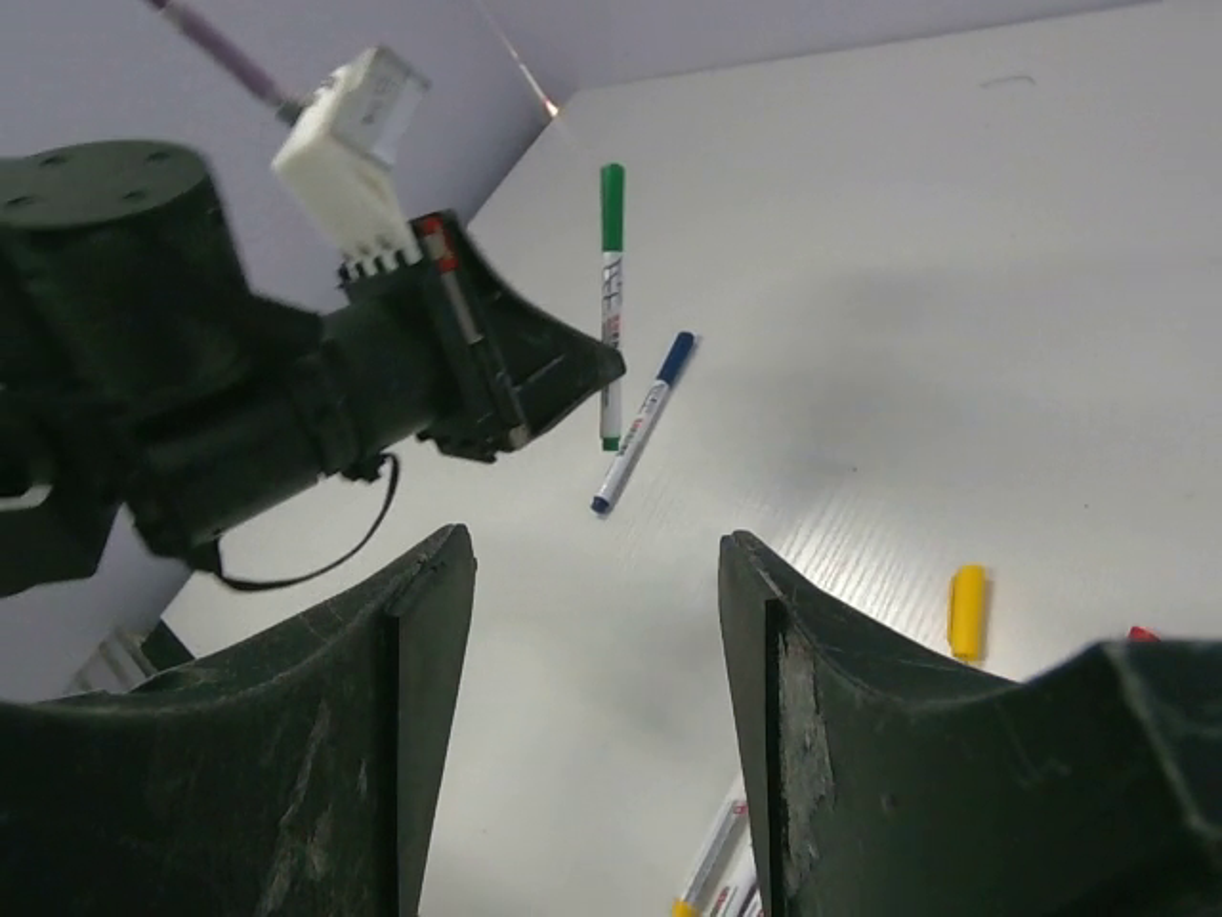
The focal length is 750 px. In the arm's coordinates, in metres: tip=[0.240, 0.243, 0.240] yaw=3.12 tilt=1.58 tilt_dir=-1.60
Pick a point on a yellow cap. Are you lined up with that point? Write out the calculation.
Yellow cap: pixel (965, 629)
Going straight down, the gripper lands at: (893, 812)
Error right in the image ≈ 0.048 m
Error up in the image ≈ 0.066 m
Image right, in the arm's axes = (cos(yaw), sin(yaw)) = (cos(3.12), sin(3.12)) = (-1.000, 0.022)
Image up, in the arm's axes = (-sin(yaw), cos(yaw)) = (-0.022, -1.000)
Move = error right × image right + error up × image up = 0.048 × (-1.000, 0.022) + 0.066 × (-0.022, -1.000) = (-0.049, -0.065) m
Target = tip + move = (0.240, 0.243) + (-0.049, -0.065) = (0.191, 0.178) m
Distance to move = √((-0.049)² + (-0.065)²) = 0.081 m
Lined up (within 0.02 m)? 0.081 ≥ 0.02, so no
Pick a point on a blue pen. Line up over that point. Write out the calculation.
Blue pen: pixel (655, 400)
Going straight down, the gripper lands at: (893, 812)
Error right in the image ≈ -0.095 m
Error up in the image ≈ 0.266 m
Image right, in the arm's axes = (cos(yaw), sin(yaw)) = (cos(3.12), sin(3.12)) = (-1.000, 0.022)
Image up, in the arm's axes = (-sin(yaw), cos(yaw)) = (-0.022, -1.000)
Move = error right × image right + error up × image up = -0.095 × (-1.000, 0.022) + 0.266 × (-0.022, -1.000) = (0.089, -0.268) m
Target = tip + move = (0.240, 0.243) + (0.089, -0.268) = (0.329, -0.025) m
Distance to move = √(0.089² + (-0.268)²) = 0.282 m
Lined up before the move (within 0.02 m)? 0.282 ≥ 0.02, so no
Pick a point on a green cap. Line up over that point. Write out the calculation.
Green cap: pixel (613, 230)
Going straight down, the gripper lands at: (893, 812)
Error right in the image ≈ -0.039 m
Error up in the image ≈ 0.222 m
Image right, in the arm's axes = (cos(yaw), sin(yaw)) = (cos(3.12), sin(3.12)) = (-1.000, 0.022)
Image up, in the arm's axes = (-sin(yaw), cos(yaw)) = (-0.022, -1.000)
Move = error right × image right + error up × image up = -0.039 × (-1.000, 0.022) + 0.222 × (-0.022, -1.000) = (0.034, -0.223) m
Target = tip + move = (0.240, 0.243) + (0.034, -0.223) = (0.274, 0.020) m
Distance to move = √(0.034² + (-0.223)²) = 0.226 m
Lined up before the move (within 0.02 m)? 0.226 ≥ 0.02, so no
